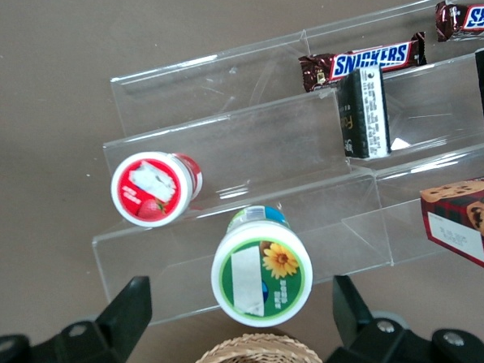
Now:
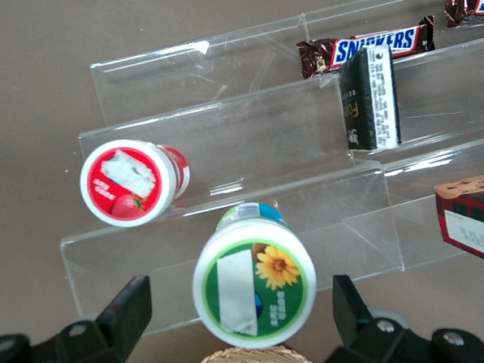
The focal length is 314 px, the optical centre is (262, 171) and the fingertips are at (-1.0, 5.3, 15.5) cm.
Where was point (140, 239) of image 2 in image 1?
[161, 238]
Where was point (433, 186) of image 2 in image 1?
[419, 190]
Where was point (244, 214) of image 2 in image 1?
[251, 217]
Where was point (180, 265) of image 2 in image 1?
[197, 260]
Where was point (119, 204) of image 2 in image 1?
[145, 207]
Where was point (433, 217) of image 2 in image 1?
[419, 218]
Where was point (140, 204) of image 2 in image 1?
[162, 207]
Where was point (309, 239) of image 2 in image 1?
[309, 237]
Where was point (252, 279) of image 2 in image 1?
[260, 270]
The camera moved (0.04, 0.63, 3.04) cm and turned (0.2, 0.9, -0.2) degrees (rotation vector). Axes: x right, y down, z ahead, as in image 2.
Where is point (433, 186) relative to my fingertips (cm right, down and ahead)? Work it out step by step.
In image 1: (419, 190)
Lens distortion: small
With the camera's turn undone = (419, 190) rotated by (-0.2, -0.9, 0.2) degrees = (413, 191)
Disparity in x = 413 - 433 = -20 px
Pixels from centre = 413 - 262 = 151 px
Depth = (focal length * move right - pixels from centre * move ahead) / disparity = (314 * 0.04 - 151 * 3.04) / (-20) = (12.56 - 459.04) / (-20) = -446.48 / (-20) = 22.3 cm
Right of the camera = (x - centre x) * depth / focal length = (433 - 262) * 22.3 / 314 = 12.1 cm
Down from the camera = (y - centre y) * depth / focal length = (186 - 171) * 22.3 / 314 = 1.1 cm
From the fingertips = (right, down, depth) - fingertips = (12.1, 1.1, 22.3) - (-1.0, 5.3, 15.5) = (13.1, -4.2, 6.8) cm
Between the fingers? no
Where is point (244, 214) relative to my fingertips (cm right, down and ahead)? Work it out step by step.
In image 1: (251, 217)
Lens distortion: small
With the camera's turn undone = (251, 217) rotated by (-0.2, -0.9, 0.2) degrees = (246, 218)
Disparity in y = 218 - 214 = 4 px, too small to triangulate
Depth by eye ≈ 18.5 cm
Right of the camera = (x - centre x) * depth / focal length = (244 - 262) * 18.5 / 314 = -1.1 cm
Down from the camera = (y - centre y) * depth / focal length = (214 - 171) * 18.5 / 314 = 2.5 cm
From the fingertips = (right, down, depth) - fingertips = (-1.1, 2.5, 18.5) - (-1.0, 5.3, 15.5) = (-0.1, -2.8, 3.0) cm
Between the fingers? no
